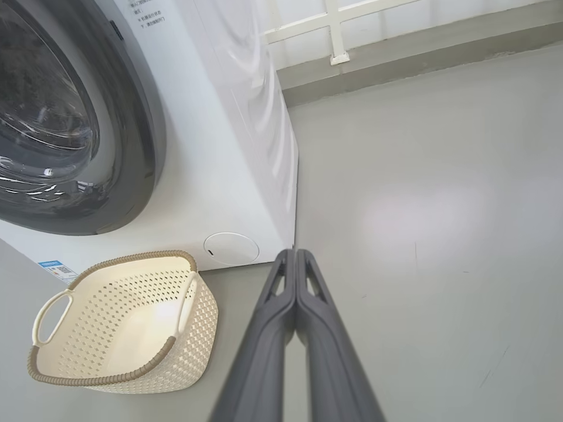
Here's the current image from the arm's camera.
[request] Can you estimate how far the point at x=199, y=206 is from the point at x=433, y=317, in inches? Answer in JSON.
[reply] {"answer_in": 15.3}
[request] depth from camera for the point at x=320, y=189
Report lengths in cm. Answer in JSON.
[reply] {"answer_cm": 70.0}
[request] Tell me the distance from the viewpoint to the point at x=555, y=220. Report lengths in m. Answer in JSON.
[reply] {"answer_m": 0.449}
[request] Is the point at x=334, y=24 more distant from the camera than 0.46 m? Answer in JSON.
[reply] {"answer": true}
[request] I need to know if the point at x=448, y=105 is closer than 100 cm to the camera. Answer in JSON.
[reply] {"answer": true}
